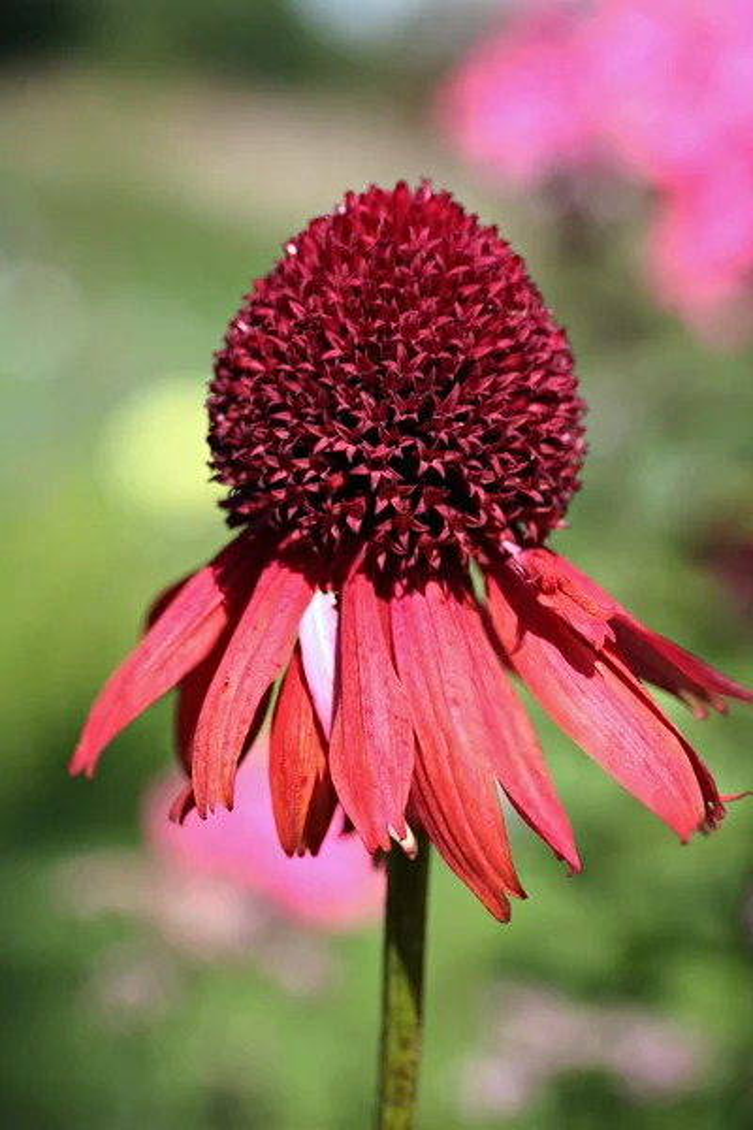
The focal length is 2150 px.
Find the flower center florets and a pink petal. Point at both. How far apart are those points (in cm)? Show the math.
Flower center florets: at (398, 388), depth ≈ 21.3 cm
Pink petal: at (452, 748), depth ≈ 20.3 cm
Offset in the image plane ≈ 3.5 cm
Depth offset = 21.3 − 20.3 = 1.0 cm
Total distance = √(offset in the image plane² + depth offset²) = √(3.5² + 1.0²) = 3.6 cm
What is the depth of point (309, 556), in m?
0.22
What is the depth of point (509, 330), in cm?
21.8
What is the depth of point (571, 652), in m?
0.21
